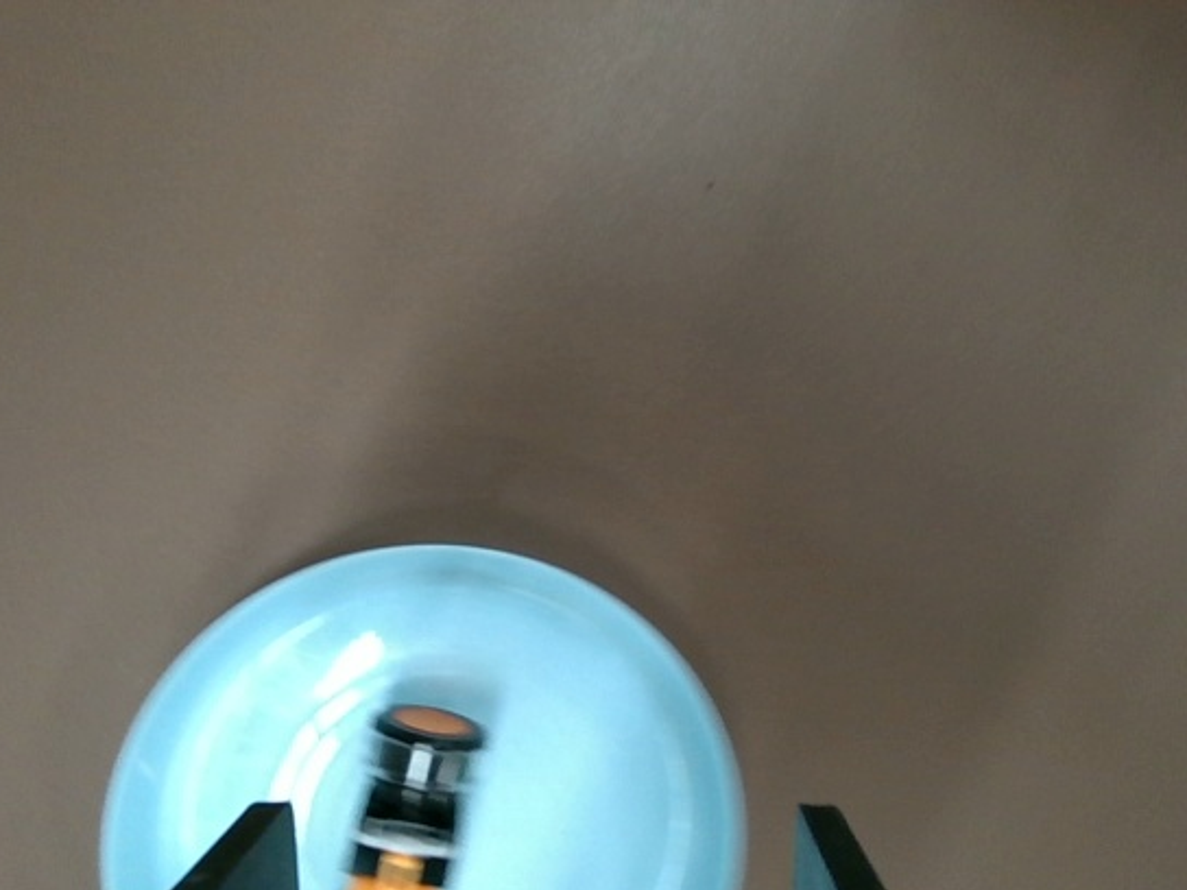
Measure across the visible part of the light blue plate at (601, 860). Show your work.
Real size ≈ 18.5 cm
Opposite edges: (110, 796), (740, 796)
Apparent size = 740 - 110 = 630 px
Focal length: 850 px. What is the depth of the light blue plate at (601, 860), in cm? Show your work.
Distance from the camera = focal length × real size / apparent size = 850 × 18.5 / 630 = 25.0 cm
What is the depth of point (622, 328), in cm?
26.4
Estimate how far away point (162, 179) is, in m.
0.244
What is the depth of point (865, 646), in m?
0.282
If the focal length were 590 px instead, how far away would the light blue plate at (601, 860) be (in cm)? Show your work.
Distance from the camera = focal length × real size / apparent size = 590 × 18.5 / 630 = 17.3 cm
